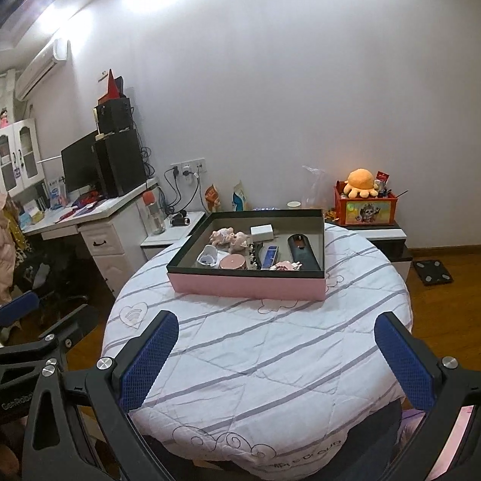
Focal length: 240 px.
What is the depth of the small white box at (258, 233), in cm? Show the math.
True size ≈ 5.3 cm
Opposite edges: (250, 235), (273, 232)
Size in pixels = √((273 − 250)² + (235 − 232)²) = 23 px
Depth = focal length × true size ÷ size in pixels = 240 × 5.3 ÷ 23 = 55.3 cm
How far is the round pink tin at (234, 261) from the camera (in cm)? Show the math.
True size ≈ 4.8 cm
Opposite edges: (219, 261), (246, 261)
Size in pixels = 246 − 219 = 27 px
Depth = focal length × true size ÷ size in pixels = 240 × 4.8 ÷ 27 = 42.7 cm
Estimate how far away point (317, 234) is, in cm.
54.8
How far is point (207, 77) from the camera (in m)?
1.045
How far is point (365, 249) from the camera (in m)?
0.475
